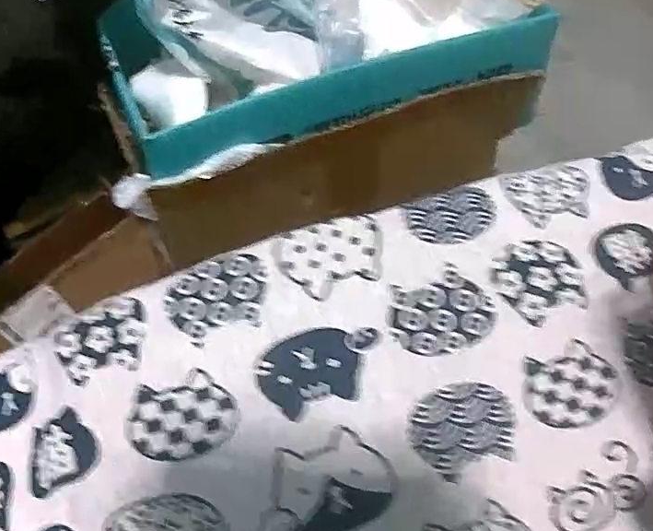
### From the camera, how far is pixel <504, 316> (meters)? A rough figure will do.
Roughly 0.22 m

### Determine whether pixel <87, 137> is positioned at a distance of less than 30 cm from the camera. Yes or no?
No

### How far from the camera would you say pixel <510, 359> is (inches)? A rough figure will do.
Roughly 8 in

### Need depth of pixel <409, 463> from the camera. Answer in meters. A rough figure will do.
Roughly 0.19 m

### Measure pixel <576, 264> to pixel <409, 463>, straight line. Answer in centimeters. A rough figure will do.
Roughly 11 cm

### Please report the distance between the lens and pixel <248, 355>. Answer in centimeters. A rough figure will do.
Roughly 21 cm

